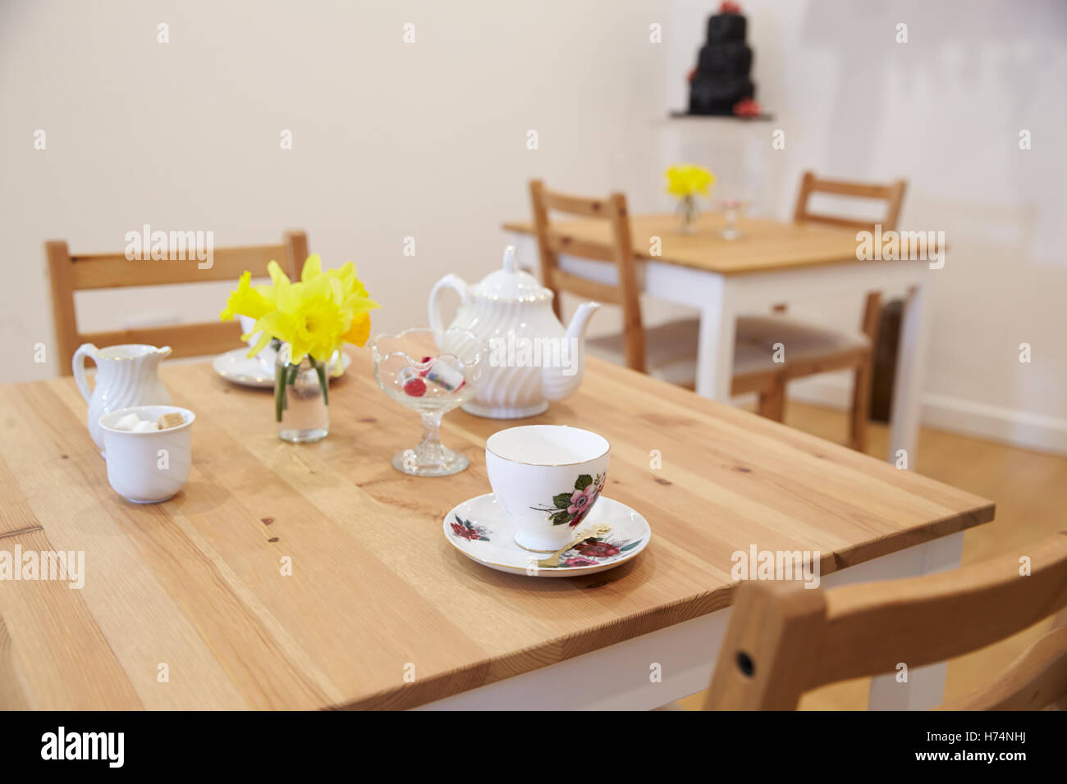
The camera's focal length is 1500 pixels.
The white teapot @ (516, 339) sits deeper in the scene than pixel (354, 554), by 10.7 in.
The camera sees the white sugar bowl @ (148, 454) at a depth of 43.6 in.
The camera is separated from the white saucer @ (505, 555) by 40.6 in.
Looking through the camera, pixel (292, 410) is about 49.8 in away.
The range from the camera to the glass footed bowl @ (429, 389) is 48.3 in.
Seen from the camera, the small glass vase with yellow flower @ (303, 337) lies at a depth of 47.7 in.
